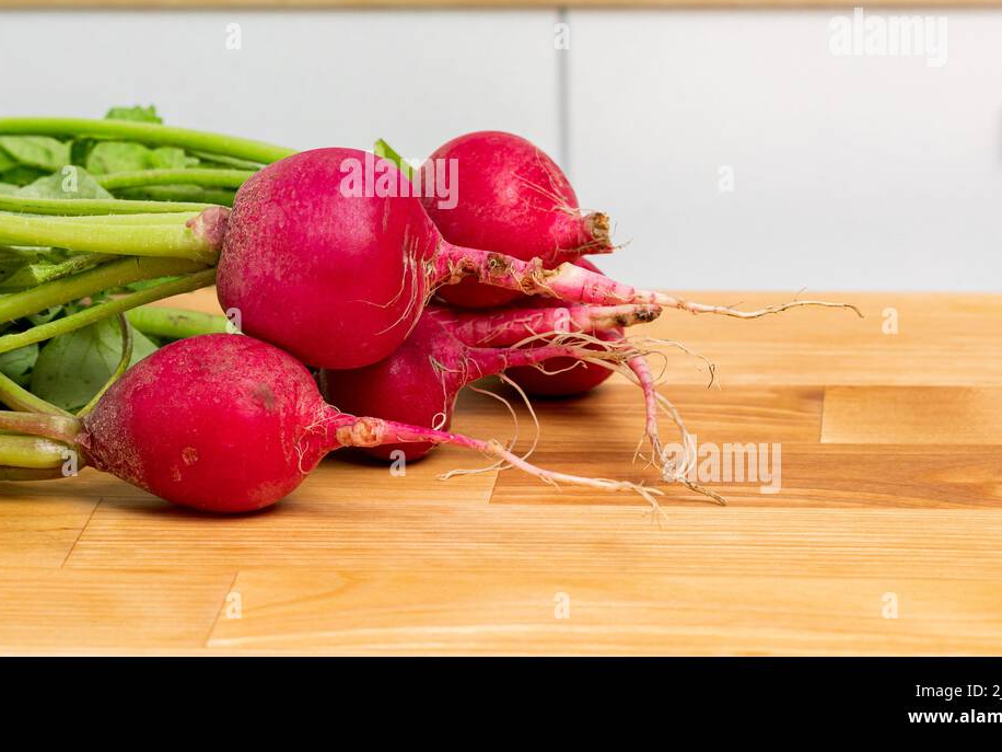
I'm curious how wide the red radish at [365, 262] is. Give it in millimeters.
Around 37 mm

How long is the red radish at [365, 262] in actual size in millimeters?
Around 113 mm

How long is the thin white root at [748, 314], as best you can tell in millimeters?
Around 39 mm

How far does the camera sit from the thin white root at [748, 314] in millimeters?
Around 502 mm

